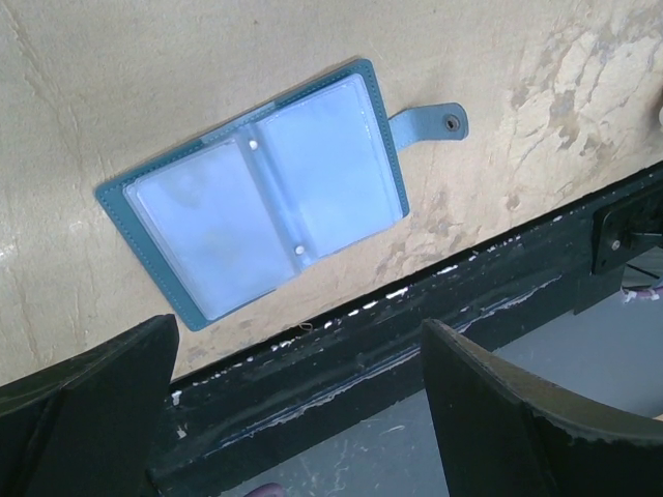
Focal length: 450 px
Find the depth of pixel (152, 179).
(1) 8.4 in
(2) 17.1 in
1

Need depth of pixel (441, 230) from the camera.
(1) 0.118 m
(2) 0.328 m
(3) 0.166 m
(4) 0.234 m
2

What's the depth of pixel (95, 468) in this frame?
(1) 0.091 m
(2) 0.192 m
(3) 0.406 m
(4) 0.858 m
1

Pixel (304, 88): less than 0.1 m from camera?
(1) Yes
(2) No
2

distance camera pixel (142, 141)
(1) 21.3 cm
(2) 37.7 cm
1

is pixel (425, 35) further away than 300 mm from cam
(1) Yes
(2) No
2

